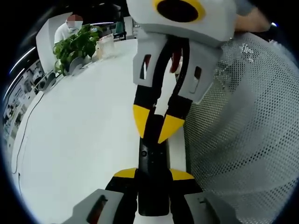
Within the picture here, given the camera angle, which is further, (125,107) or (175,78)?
(175,78)

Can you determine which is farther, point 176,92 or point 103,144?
point 103,144

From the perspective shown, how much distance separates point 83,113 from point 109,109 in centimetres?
7.5

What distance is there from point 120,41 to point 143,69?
1.402m

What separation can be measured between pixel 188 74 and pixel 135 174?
4.30 inches

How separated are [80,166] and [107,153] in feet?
0.203

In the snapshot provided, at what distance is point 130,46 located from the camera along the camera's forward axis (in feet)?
2.002

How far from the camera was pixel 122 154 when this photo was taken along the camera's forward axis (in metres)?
0.141

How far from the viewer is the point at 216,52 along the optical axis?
59mm

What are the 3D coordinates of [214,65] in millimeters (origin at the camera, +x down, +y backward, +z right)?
(-49, -66, 54)

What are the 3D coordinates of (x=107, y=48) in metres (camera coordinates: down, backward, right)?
(-0.369, -0.361, -0.243)

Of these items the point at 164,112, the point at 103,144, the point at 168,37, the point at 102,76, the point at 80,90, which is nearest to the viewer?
the point at 168,37

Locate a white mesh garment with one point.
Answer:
(243, 130)

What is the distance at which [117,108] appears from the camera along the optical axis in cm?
19.7

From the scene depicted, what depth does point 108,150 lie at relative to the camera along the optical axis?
143 mm

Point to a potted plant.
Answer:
(77, 46)

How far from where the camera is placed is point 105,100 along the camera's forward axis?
212 millimetres

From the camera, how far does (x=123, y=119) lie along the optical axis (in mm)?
180

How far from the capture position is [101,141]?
15.1 cm

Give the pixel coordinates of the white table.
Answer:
(79, 140)
